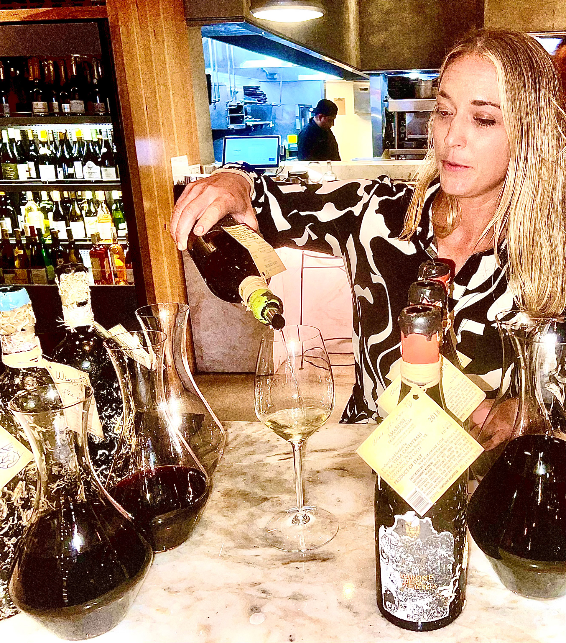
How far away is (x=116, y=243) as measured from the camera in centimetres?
337

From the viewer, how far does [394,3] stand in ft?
17.2

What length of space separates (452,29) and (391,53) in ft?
1.80

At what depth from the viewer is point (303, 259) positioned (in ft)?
10.6

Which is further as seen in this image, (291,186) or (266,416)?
(291,186)

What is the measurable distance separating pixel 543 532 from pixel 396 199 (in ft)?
3.08

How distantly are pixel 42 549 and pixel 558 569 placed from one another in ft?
1.61

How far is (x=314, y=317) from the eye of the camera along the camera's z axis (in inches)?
131

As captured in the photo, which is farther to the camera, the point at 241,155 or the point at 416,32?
the point at 416,32

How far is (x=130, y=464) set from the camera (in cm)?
70

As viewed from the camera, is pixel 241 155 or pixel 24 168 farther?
pixel 241 155

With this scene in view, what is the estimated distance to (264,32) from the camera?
3209 mm

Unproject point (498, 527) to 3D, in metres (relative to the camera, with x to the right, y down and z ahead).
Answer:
(0.21, 0.20, 0.59)

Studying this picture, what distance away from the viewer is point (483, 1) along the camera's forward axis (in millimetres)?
4938

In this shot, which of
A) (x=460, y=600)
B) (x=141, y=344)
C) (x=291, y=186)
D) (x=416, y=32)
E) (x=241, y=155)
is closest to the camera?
(x=460, y=600)

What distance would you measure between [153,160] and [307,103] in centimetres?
457

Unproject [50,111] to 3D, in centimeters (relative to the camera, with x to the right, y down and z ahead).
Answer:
(-125, -113, 323)

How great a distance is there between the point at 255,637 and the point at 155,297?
2.76 metres

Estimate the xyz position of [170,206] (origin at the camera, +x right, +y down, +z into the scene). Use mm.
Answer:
(-640, -655, 3438)

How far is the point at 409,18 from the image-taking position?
5.24m

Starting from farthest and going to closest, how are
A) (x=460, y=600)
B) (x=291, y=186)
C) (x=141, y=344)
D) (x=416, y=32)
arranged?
(x=416, y=32) → (x=291, y=186) → (x=141, y=344) → (x=460, y=600)

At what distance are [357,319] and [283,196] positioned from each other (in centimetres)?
33

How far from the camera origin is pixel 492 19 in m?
4.95
